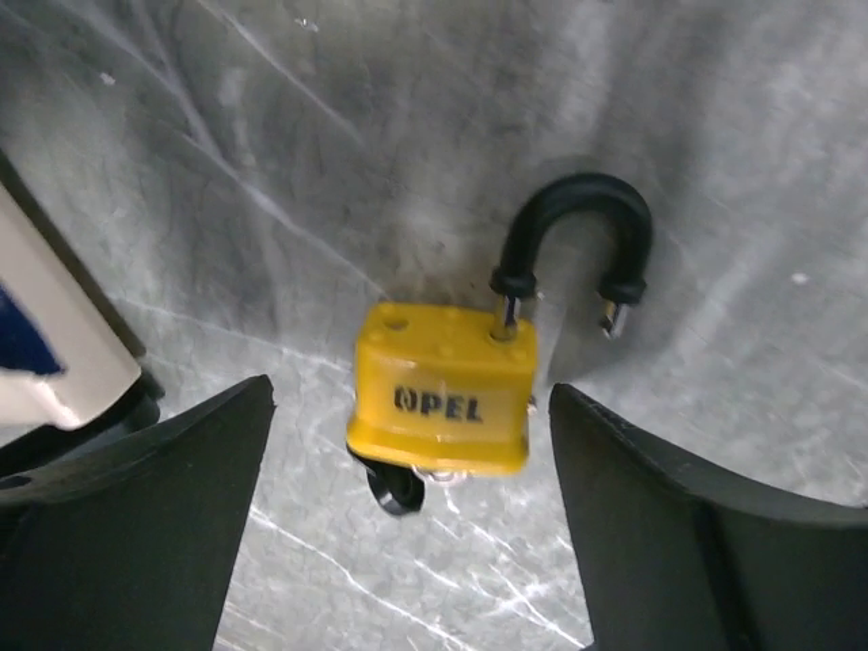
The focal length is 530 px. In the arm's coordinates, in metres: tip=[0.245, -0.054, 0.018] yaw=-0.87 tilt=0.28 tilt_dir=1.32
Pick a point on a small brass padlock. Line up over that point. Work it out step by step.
Small brass padlock: at (444, 373)
Going straight down, the gripper lands at: (411, 392)
Offset right in the picture ≈ 0.011 m
Offset up in the picture ≈ 0.021 m
Picture right, in the arm's axes = (cos(yaw), sin(yaw)) = (cos(-0.87), sin(-0.87)) = (0.645, -0.764)
Picture up, in the arm's axes = (-sin(yaw), cos(yaw)) = (0.764, 0.645)
Move = offset right · picture right + offset up · picture up = 0.011 · (0.645, -0.764) + 0.021 · (0.764, 0.645) = (0.023, 0.005) m
Target = tip + move = (0.245, -0.054) + (0.023, 0.005) = (0.268, -0.049) m
Distance to move = √(0.023² + 0.005²) = 0.024 m
Lined up to begin with (within 0.02 m)? 0.024 ≥ 0.02, so no
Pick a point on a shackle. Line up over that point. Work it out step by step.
Shackle: at (604, 195)
Going straight down, the gripper lands at: (411, 392)
Offset right in the picture ≈ 0.042 m
Offset up in the picture ≈ 0.059 m
Picture right, in the arm's axes = (cos(yaw), sin(yaw)) = (cos(-0.87), sin(-0.87)) = (0.645, -0.764)
Picture up, in the arm's axes = (-sin(yaw), cos(yaw)) = (0.764, 0.645)
Move = offset right · picture right + offset up · picture up = 0.042 · (0.645, -0.764) + 0.059 · (0.764, 0.645) = (0.072, 0.006) m
Target = tip + move = (0.245, -0.054) + (0.072, 0.006) = (0.317, -0.048) m
Distance to move = √(0.072² + 0.006²) = 0.072 m
Lined up to begin with (within 0.02 m)? 0.072 ≥ 0.02, so no
